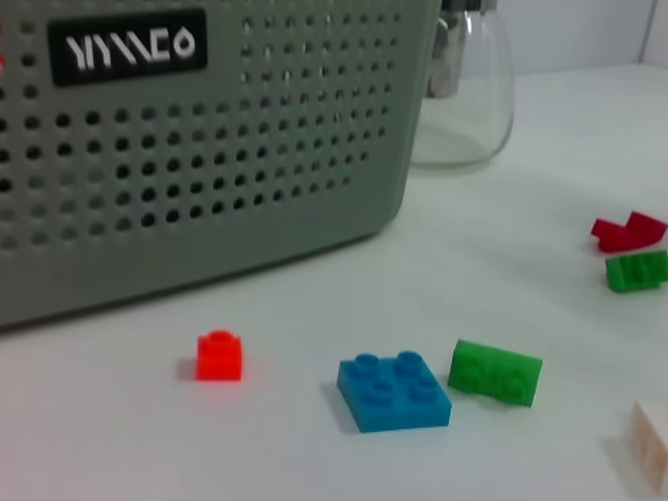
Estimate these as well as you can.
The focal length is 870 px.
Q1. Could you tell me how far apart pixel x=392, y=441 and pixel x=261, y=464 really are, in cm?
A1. 4.5 centimeters.

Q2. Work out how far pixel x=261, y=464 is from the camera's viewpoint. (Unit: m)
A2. 0.272 meters.

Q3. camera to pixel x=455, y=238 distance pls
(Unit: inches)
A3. 18.0 inches.

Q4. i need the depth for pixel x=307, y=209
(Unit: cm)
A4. 38.9 centimeters.

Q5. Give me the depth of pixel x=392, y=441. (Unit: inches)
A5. 11.4 inches.

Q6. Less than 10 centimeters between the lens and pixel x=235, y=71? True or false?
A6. False.

